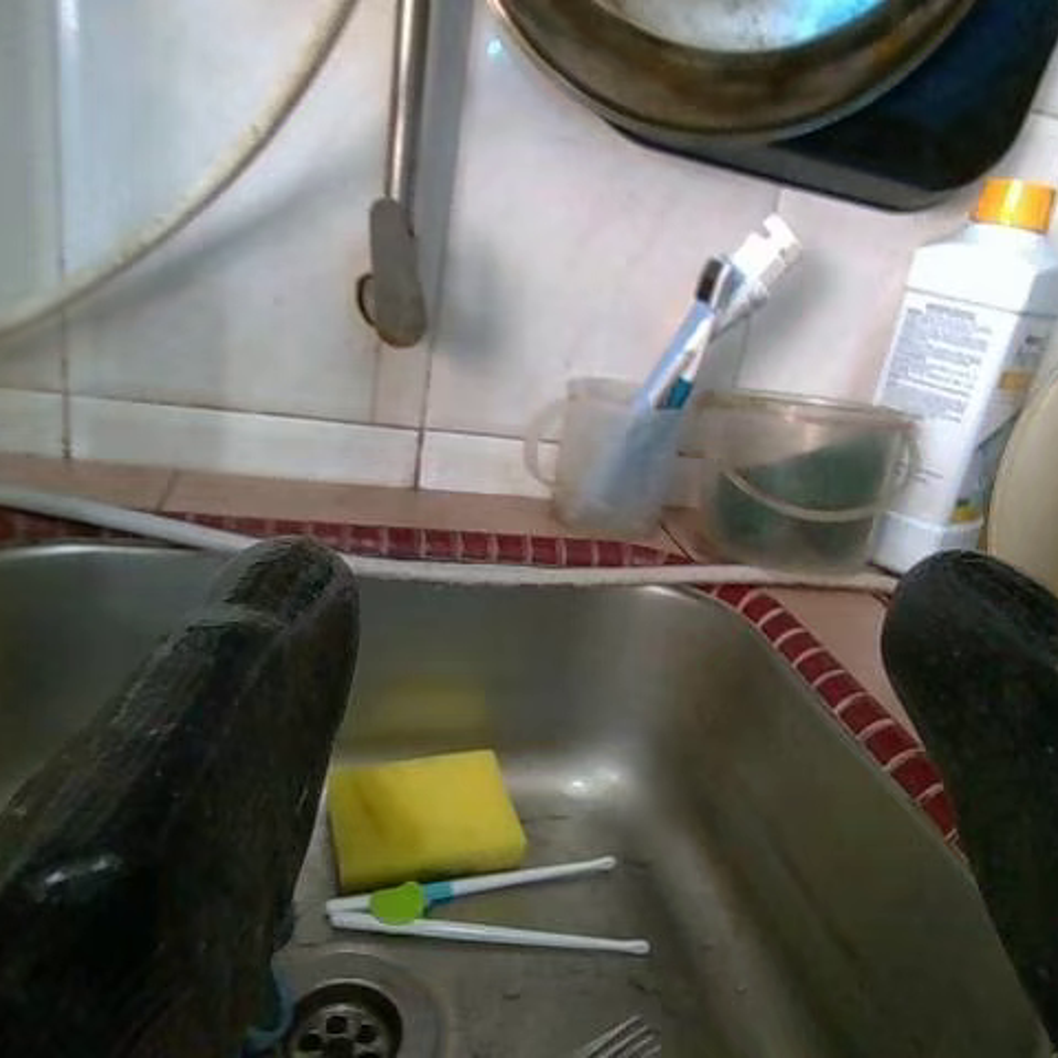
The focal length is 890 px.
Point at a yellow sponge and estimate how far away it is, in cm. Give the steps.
Pixel: (426, 814)
Endpoints: (332, 829), (515, 802)
Span in the image = sqrt((515 - 332)^2 + (829 - 802)^2) = 185 px
True span ≈ 9.5 cm
Depth = focal length * true span / span in the image = 890 * 9.5 / 185 = 45.7 cm
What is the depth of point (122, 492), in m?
0.447
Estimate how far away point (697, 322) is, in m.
0.452
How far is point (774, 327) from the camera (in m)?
0.546
